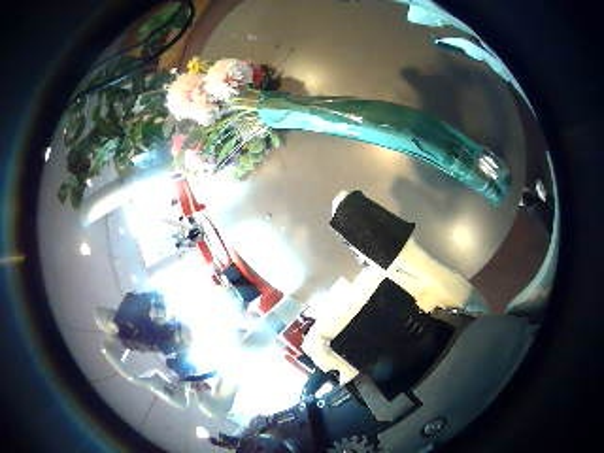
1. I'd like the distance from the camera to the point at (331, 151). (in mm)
That's 160 millimeters.
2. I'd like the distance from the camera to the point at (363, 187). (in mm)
That's 155 millimeters.
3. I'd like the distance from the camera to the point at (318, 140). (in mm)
That's 164 millimeters.
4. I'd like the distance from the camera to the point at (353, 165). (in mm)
That's 150 millimeters.
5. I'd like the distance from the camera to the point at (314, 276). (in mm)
That's 288 millimeters.
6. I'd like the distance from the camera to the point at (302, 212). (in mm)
That's 234 millimeters.
